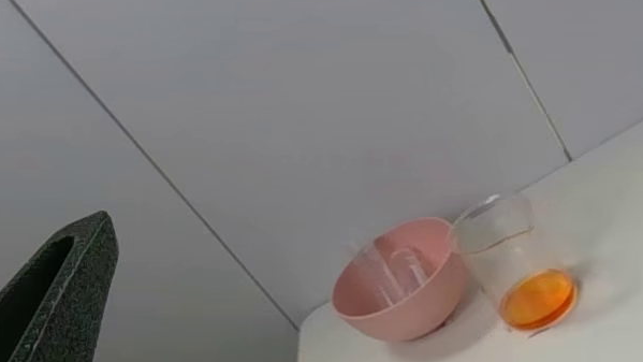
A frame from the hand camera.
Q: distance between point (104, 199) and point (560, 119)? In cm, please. Approximately 53 cm.
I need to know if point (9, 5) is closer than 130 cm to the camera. yes
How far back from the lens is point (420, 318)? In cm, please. That's 67 cm.
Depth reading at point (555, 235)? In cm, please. Estimated at 69 cm.
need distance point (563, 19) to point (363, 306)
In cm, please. That's roughly 37 cm.
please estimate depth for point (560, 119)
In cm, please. The depth is 78 cm.
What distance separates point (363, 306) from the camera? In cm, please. It's 73 cm away.
